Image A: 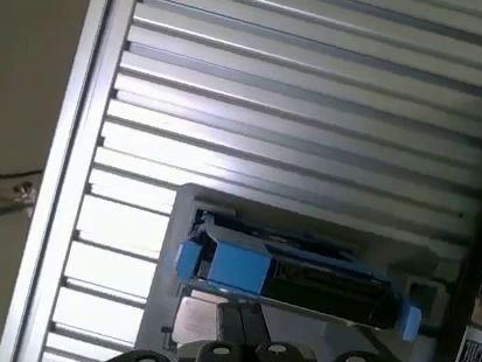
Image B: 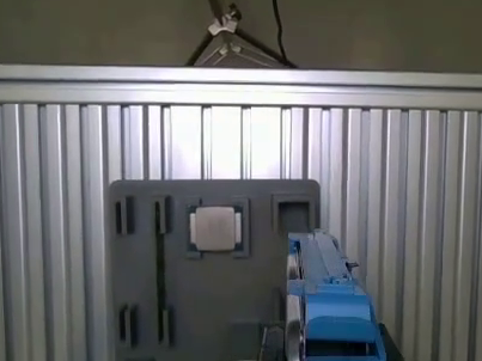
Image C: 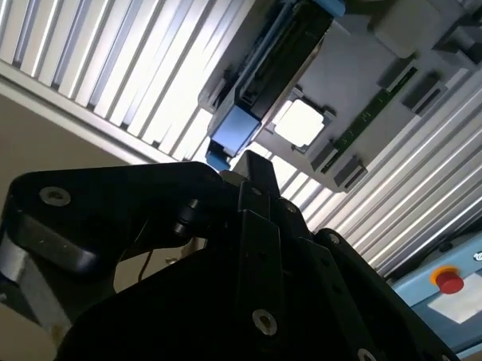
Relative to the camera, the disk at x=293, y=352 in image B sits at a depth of 12.9 cm.
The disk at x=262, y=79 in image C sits 18.1 cm from the camera.
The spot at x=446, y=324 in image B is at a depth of 46.7 cm.
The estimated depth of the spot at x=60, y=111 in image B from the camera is 48.2 cm.
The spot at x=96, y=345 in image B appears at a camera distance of 48.6 cm.
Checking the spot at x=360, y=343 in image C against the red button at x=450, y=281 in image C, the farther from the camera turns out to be the red button at x=450, y=281 in image C.
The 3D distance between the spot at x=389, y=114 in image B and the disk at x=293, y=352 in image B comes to 38.0 cm.
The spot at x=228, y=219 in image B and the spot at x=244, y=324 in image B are 11.0 cm apart.
